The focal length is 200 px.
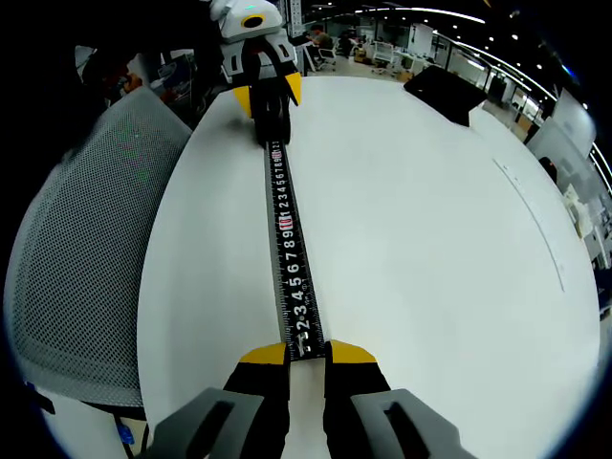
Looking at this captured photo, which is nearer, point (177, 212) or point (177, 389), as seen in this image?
point (177, 389)

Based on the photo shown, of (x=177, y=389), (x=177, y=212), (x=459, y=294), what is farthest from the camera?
(x=177, y=212)

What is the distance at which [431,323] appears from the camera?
0.129 metres

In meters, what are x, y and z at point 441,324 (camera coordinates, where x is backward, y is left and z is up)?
(-0.128, -0.108, -0.066)

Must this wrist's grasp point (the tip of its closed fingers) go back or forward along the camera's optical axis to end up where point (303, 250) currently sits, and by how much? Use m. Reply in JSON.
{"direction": "forward", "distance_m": 0.030}

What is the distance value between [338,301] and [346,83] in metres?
0.510

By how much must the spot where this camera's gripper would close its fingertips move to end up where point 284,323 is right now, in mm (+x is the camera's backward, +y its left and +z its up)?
(3, 19, 10)

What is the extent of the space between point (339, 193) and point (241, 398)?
0.182 m

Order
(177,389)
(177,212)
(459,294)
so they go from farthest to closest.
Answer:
(177,212)
(459,294)
(177,389)

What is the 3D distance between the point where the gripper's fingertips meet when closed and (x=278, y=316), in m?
0.028

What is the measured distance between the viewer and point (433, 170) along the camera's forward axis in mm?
216

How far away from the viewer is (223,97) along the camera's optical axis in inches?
15.17

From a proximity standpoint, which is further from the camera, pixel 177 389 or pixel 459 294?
pixel 459 294

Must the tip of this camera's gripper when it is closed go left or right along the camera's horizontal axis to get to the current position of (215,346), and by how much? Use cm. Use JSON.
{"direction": "left", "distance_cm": 7.2}

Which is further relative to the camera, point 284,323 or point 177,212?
point 177,212

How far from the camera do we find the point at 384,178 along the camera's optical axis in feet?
0.670

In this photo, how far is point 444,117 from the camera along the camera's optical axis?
1.061ft

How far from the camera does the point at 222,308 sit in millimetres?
139

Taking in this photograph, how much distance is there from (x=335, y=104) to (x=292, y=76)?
131 millimetres

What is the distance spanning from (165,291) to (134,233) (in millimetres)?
111

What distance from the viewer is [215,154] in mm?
236

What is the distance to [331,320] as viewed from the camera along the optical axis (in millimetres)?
135

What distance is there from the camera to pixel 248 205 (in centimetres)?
18.8

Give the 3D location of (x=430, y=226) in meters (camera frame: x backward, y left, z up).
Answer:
(-0.174, -0.121, 0.016)

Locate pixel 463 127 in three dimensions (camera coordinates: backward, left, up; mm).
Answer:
(-309, -362, 268)

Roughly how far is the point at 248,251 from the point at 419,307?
14.6 centimetres

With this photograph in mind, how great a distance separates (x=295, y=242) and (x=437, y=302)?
0.422 feet
